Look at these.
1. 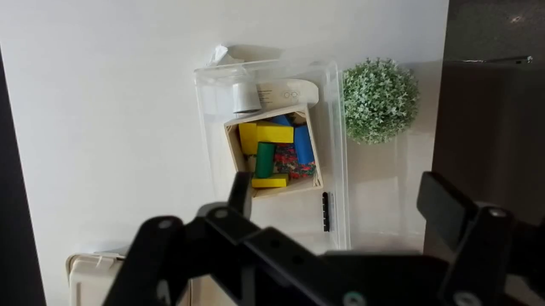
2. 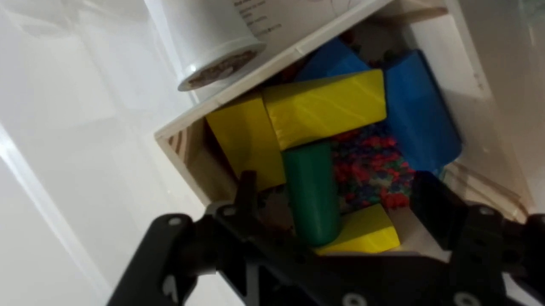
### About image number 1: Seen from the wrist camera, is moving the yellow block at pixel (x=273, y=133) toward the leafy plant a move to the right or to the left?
right

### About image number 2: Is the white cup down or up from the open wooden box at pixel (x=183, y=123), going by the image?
up

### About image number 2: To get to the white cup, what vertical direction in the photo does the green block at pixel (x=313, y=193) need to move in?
up

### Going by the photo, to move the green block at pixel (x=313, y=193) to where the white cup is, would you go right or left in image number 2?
left

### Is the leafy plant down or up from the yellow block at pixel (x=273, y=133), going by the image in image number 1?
up

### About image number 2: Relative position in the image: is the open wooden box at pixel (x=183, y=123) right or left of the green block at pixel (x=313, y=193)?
left

